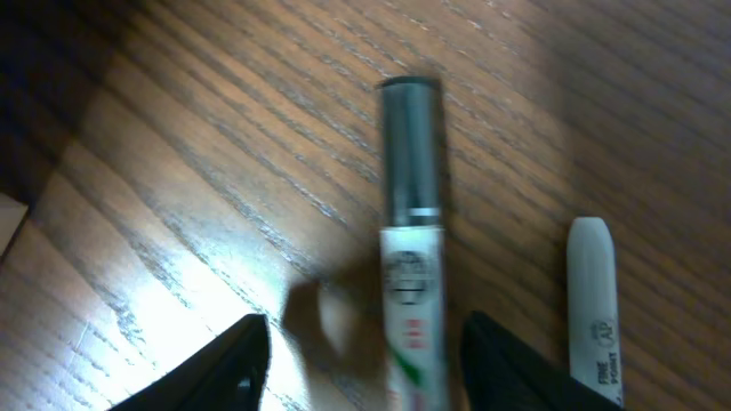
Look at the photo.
The distance from the grey cap located at (410, 154) to pixel (523, 362) is 0.054 metres.
The camera sees the grey cap located at (410, 154) at a depth of 0.096 metres.
Pixel (523, 362) is at a depth of 0.068 metres.
